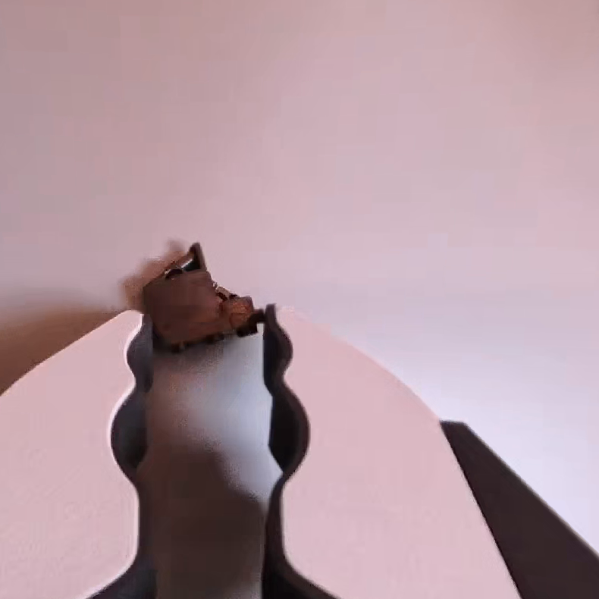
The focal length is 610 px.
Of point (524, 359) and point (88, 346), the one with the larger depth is point (524, 359).
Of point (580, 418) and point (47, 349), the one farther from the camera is point (580, 418).
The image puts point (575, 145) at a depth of 19.5 cm.
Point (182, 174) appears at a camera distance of 15.6 cm.
